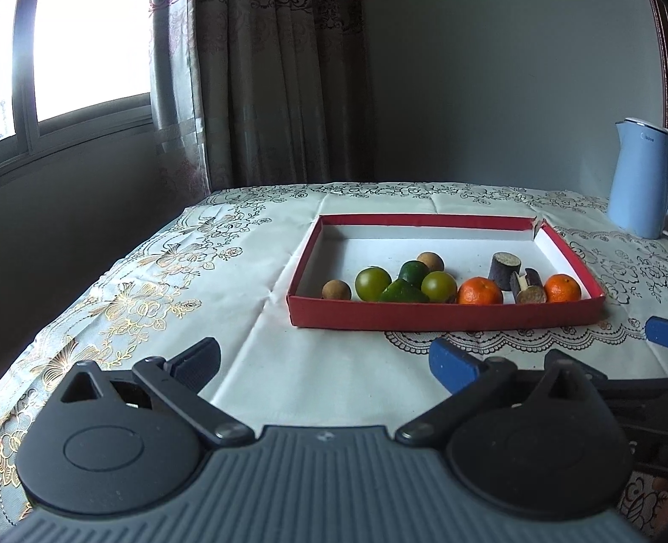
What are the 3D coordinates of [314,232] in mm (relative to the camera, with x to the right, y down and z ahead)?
(-23, -47, 376)

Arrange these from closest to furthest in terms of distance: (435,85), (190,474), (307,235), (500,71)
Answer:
(190,474) < (307,235) < (500,71) < (435,85)

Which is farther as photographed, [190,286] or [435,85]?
[435,85]

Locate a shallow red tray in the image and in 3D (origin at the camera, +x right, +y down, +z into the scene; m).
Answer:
(444,318), at (0.091, 0.039, 0.247)

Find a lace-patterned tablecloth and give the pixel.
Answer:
(232, 267)

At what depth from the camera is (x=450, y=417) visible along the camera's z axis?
66 millimetres

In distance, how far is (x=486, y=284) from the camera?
0.25 meters

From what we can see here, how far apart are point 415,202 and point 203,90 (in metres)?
0.55

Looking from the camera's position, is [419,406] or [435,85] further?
[435,85]

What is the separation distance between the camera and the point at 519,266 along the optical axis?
11.25 inches

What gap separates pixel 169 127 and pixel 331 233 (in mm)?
572

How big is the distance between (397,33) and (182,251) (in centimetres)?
120.5

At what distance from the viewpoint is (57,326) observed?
0.27 meters

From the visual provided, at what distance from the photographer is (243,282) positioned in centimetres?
34.5

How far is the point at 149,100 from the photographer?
2.160 ft

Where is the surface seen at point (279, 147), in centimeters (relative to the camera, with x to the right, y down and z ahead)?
(-15.5, -35.7, 85.4)

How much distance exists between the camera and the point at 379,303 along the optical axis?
0.24 metres

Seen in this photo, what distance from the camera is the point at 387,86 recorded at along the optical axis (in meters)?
1.15

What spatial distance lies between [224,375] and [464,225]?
0.34m

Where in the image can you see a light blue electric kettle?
(639, 182)
